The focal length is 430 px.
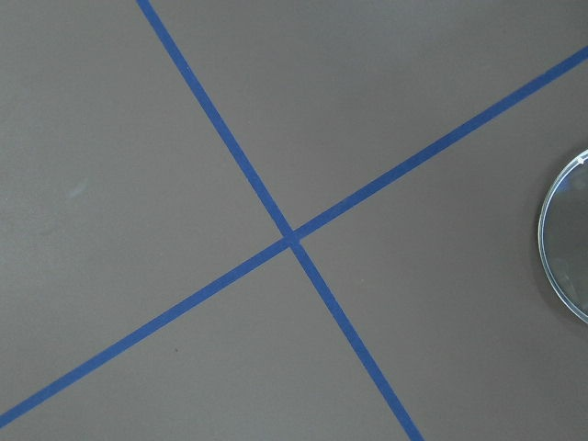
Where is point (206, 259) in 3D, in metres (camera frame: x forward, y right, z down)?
(0.385, -0.079, 0.034)

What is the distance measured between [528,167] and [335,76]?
7.46 inches

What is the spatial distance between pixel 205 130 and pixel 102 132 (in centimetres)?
9.6

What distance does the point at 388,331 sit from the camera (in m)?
0.375

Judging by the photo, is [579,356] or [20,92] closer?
[579,356]

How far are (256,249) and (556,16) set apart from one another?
342 millimetres

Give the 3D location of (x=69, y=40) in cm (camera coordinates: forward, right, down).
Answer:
(40.0, -21.2, -17.1)

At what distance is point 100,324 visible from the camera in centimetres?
38.6

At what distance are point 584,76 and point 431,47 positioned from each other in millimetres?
138

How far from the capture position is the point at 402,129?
0.383m

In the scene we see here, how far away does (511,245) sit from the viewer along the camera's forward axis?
0.374 metres

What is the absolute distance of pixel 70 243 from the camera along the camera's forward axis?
39.1 cm

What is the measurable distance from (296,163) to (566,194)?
23.9cm

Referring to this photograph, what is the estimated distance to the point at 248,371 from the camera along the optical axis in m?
0.378

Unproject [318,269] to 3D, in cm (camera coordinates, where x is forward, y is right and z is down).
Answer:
(38.0, 2.2, 4.2)

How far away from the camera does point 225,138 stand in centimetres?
39.0

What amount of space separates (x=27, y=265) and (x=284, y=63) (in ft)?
0.987

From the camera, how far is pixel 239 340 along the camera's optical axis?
0.380m

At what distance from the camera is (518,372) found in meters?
0.368

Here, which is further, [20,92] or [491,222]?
[20,92]
